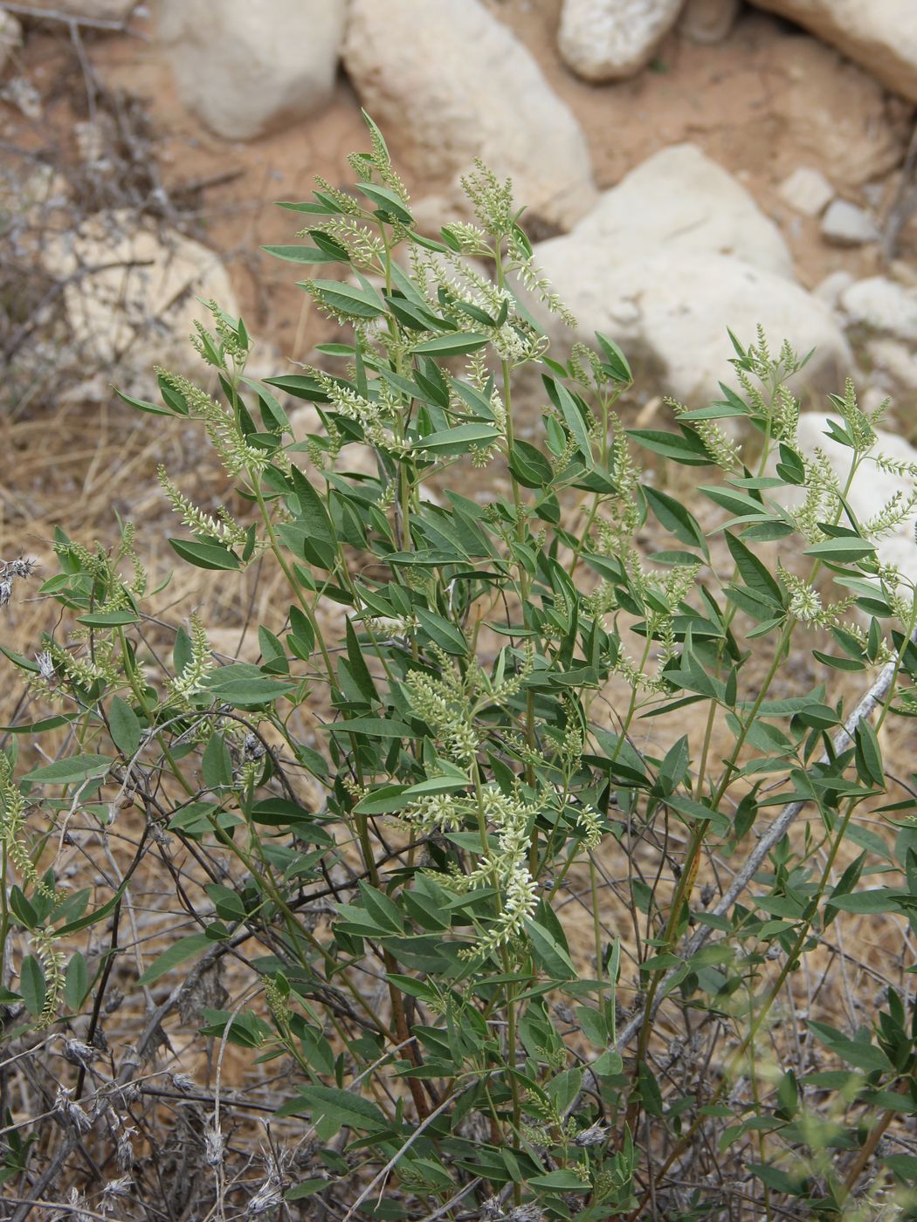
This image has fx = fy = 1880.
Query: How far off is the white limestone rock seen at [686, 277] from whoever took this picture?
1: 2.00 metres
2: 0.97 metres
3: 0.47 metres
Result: 1: 2.00 metres
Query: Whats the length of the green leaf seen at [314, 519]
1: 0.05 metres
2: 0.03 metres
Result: 1: 0.05 metres
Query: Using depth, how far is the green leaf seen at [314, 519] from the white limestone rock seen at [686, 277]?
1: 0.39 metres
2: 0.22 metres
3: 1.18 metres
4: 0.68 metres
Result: 3: 1.18 metres
